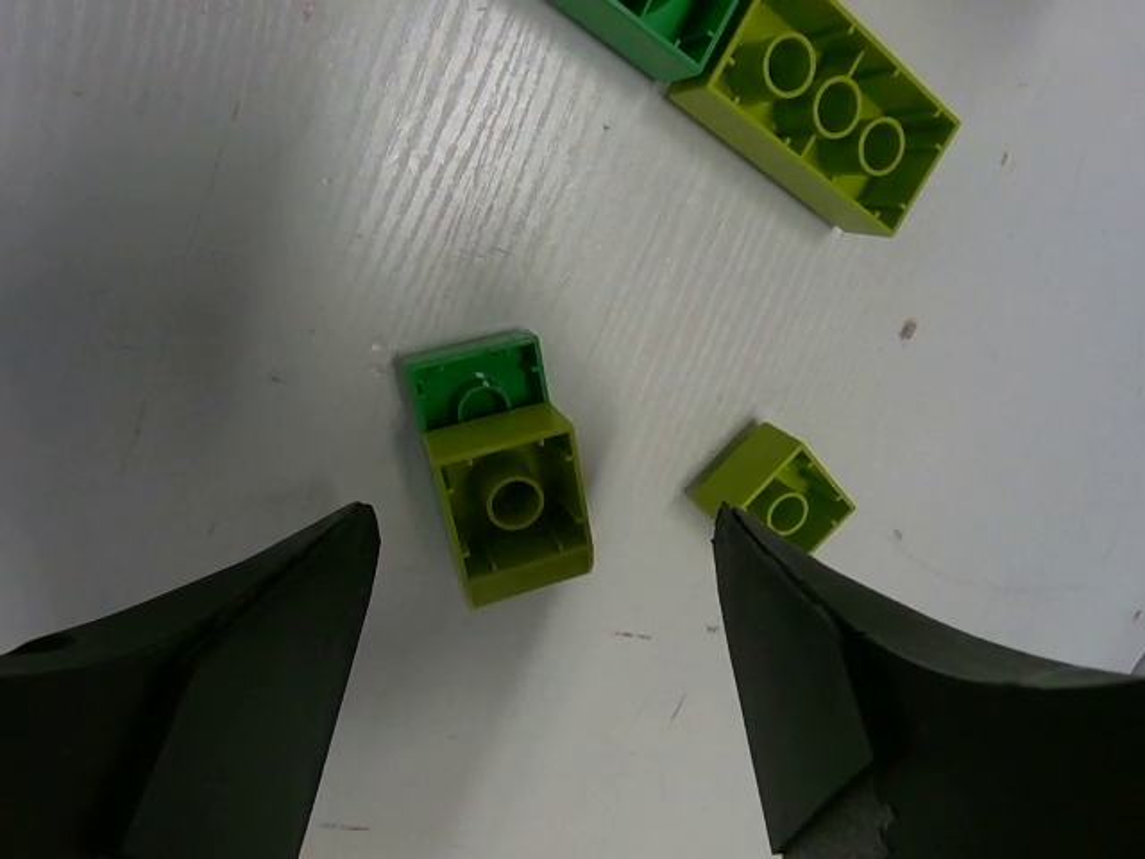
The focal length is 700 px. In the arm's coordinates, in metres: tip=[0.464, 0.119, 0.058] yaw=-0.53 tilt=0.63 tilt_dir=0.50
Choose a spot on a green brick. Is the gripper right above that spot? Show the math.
Green brick: pixel (507, 469)
Going straight down, the gripper lands at: (528, 497)
Offset right in the picture ≈ -0.005 m
Offset up in the picture ≈ 0.006 m
Picture right, in the arm's axes = (cos(yaw), sin(yaw)) = (cos(-0.53), sin(-0.53)) = (0.863, -0.506)
Picture up, in the arm's axes = (-sin(yaw), cos(yaw)) = (0.506, 0.863)
Move = offset right · picture right + offset up · picture up = -0.005 · (0.863, -0.506) + 0.006 · (0.506, 0.863) = (-0.001, 0.008) m
Goal = tip + move = (0.464, 0.119) + (-0.001, 0.008) = (0.463, 0.127) m
Length of the move = √((-0.001)² + 0.008²) = 0.008 m
Lined up (within 0.02 m)? 0.008 < 0.02, so yes
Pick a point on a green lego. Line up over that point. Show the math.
Green lego: pixel (805, 93)
Going straight down, the gripper lands at: (528, 497)
Offset right in the picture ≈ 0.070 m
Offset up in the picture ≈ 0.086 m
Picture right, in the arm's axes = (cos(yaw), sin(yaw)) = (cos(-0.53), sin(-0.53)) = (0.863, -0.506)
Picture up, in the arm's axes = (-sin(yaw), cos(yaw)) = (0.506, 0.863)
Move = offset right · picture right + offset up · picture up = 0.070 · (0.863, -0.506) + 0.086 · (0.506, 0.863) = (0.104, 0.039) m
Goal = tip + move = (0.464, 0.119) + (0.104, 0.039) = (0.568, 0.158) m
Length of the move = √(0.104² + 0.039²) = 0.111 m
Already lined up (within 0.02 m)? 0.111 ≥ 0.02, so no
